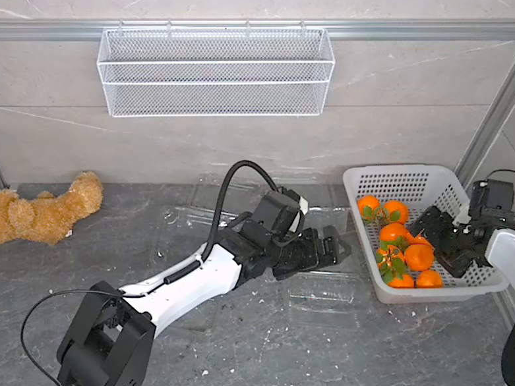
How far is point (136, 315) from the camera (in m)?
0.543
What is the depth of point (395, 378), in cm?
91.6
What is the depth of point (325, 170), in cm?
123.3
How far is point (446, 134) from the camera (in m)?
1.151
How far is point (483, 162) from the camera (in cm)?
118.1
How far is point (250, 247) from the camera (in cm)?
70.2
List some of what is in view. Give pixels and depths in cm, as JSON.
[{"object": "brown teddy bear", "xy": [8, 215], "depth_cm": 98.8}]
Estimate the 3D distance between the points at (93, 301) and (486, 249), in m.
0.573
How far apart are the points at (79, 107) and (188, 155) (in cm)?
28.2
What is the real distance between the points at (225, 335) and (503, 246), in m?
0.517
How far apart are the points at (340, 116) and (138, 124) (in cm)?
46.7
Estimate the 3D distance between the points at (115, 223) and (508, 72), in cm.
93.2
